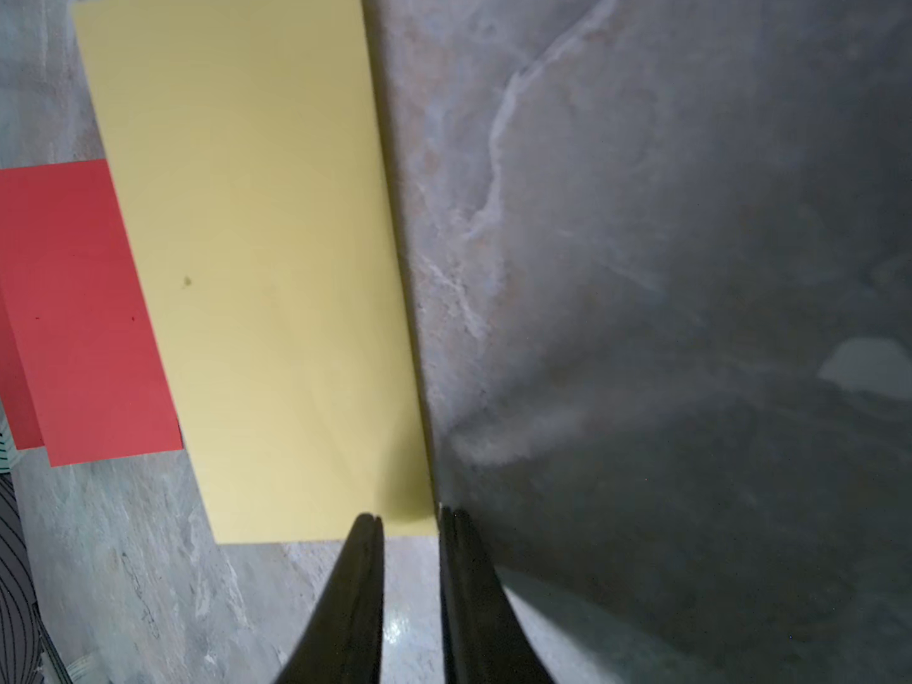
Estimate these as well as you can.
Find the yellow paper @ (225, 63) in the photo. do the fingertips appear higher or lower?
In the photo, the fingertips appear lower than the yellow paper @ (225, 63).
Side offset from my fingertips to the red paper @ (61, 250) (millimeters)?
Maybe 144 millimeters to the left.
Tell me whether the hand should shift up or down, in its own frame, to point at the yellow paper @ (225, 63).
Shift up.
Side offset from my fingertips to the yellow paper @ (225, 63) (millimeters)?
Maybe 37 millimeters to the left.
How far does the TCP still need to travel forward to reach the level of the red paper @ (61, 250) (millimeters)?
About 103 millimeters.
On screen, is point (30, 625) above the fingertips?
No.
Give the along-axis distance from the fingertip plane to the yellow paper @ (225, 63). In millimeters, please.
Approximately 34 millimeters.
